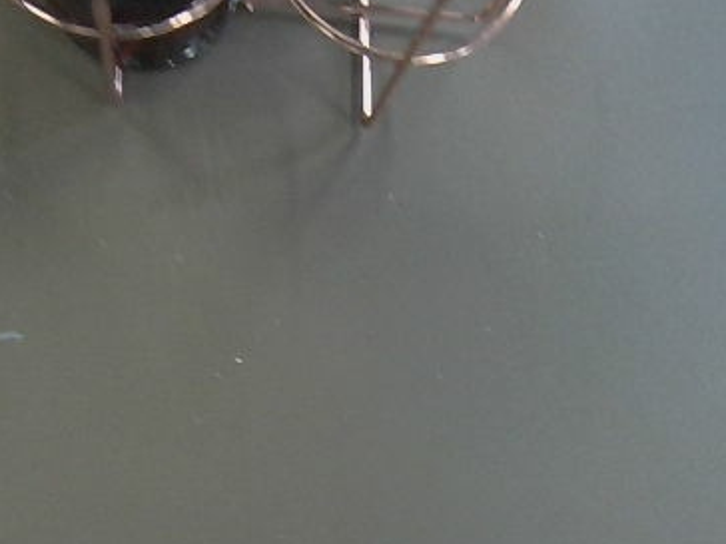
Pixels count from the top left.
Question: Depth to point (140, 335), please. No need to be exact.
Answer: 0.31 m

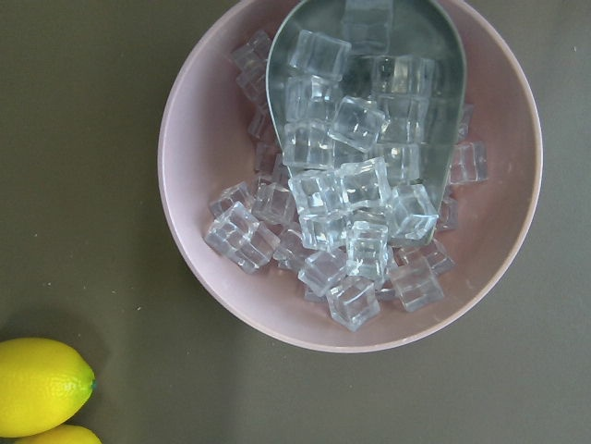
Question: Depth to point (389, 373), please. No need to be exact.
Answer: 0.34 m

